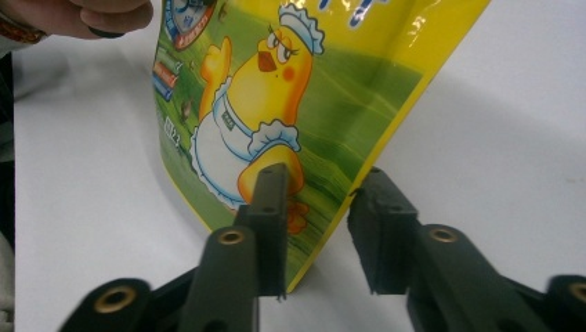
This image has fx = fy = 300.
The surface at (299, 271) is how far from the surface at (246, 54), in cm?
7.6cm
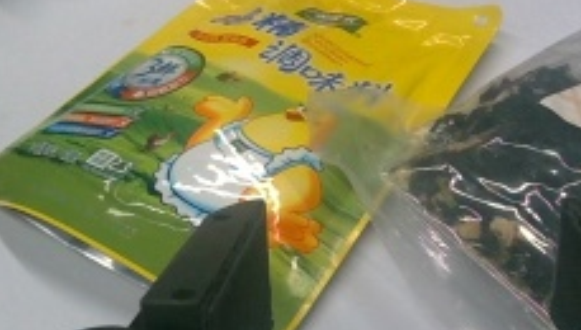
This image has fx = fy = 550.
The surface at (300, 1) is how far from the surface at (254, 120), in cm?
9.5cm
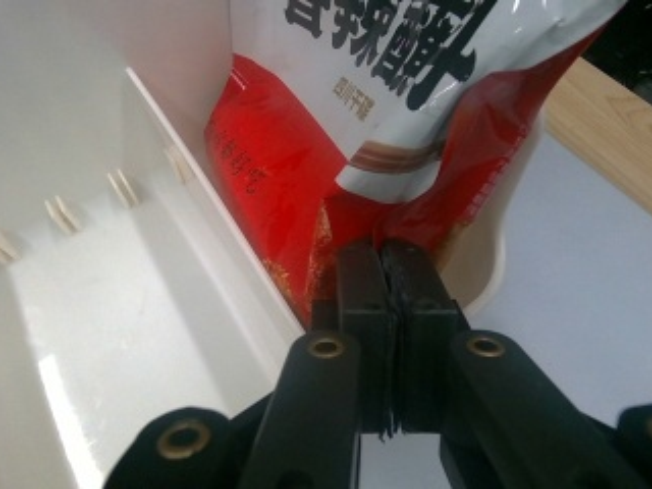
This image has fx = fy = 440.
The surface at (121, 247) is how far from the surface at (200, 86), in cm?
7.4cm
